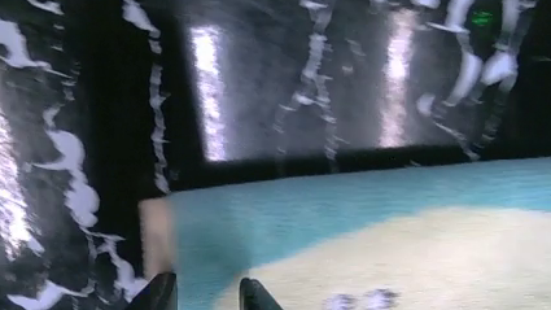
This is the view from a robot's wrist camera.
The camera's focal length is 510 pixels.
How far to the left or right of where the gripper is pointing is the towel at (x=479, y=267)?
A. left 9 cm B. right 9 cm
B

